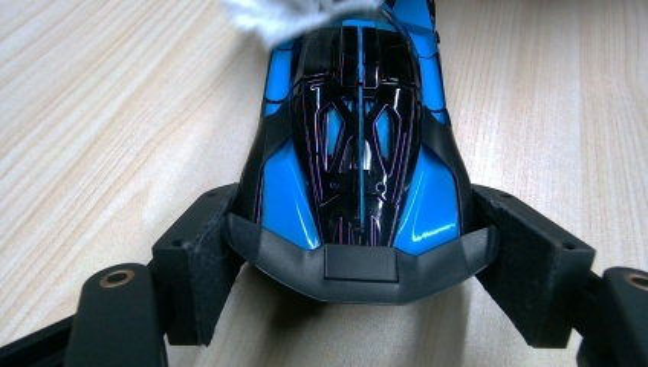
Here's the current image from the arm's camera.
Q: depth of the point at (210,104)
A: 140 millimetres
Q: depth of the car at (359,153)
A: 82 millimetres
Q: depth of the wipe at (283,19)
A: 104 millimetres
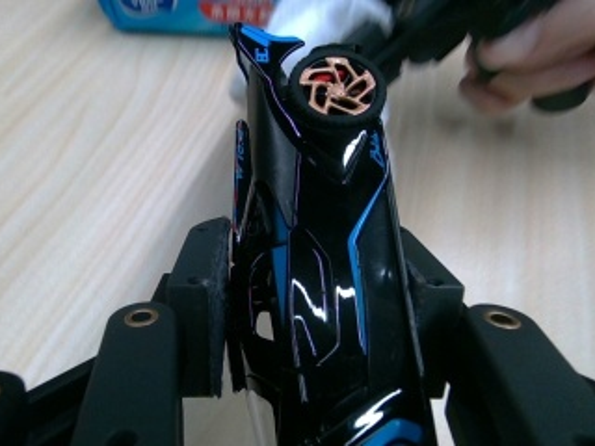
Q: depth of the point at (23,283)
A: 161 millimetres
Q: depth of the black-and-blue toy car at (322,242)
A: 74 millimetres
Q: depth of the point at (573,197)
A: 221 millimetres
